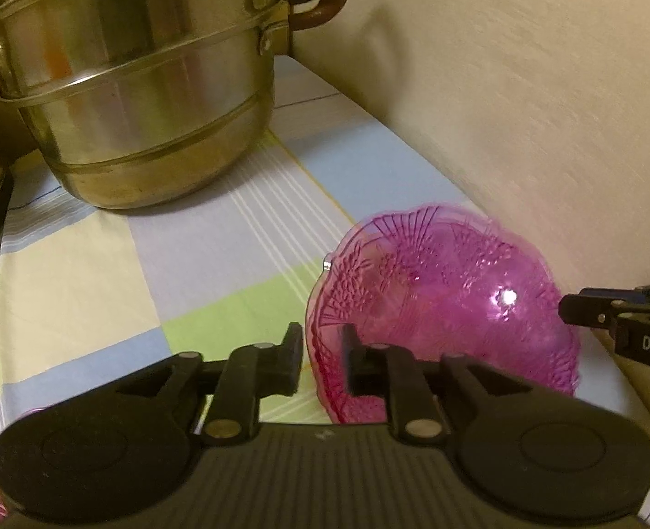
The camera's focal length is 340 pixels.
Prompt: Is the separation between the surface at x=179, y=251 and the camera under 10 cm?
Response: No.

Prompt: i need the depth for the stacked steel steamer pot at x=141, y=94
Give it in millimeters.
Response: 191

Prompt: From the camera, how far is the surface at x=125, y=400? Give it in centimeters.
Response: 6.4

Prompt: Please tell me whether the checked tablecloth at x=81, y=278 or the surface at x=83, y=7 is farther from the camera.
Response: checked tablecloth at x=81, y=278

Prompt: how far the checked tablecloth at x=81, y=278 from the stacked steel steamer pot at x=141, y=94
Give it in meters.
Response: 0.163

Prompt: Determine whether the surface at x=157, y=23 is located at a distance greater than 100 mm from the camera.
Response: Yes.

